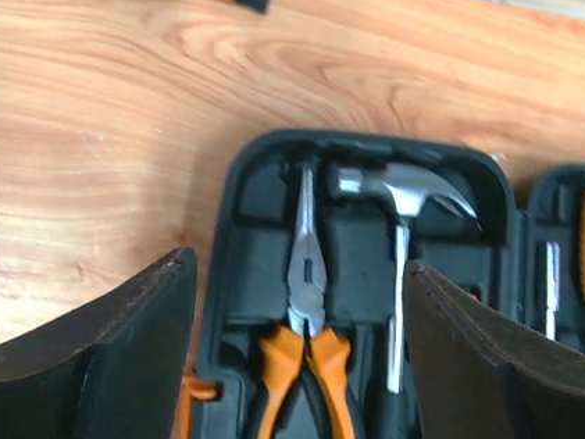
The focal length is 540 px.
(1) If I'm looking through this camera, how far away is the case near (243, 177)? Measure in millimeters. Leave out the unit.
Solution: 236
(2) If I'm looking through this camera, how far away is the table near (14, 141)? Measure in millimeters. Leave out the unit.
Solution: 230
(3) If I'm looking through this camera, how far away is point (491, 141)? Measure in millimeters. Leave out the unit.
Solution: 297
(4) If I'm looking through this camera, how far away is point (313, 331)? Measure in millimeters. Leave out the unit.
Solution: 239
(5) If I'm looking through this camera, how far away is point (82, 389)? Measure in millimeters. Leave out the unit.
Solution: 76
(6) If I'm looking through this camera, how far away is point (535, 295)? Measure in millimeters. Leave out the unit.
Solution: 278
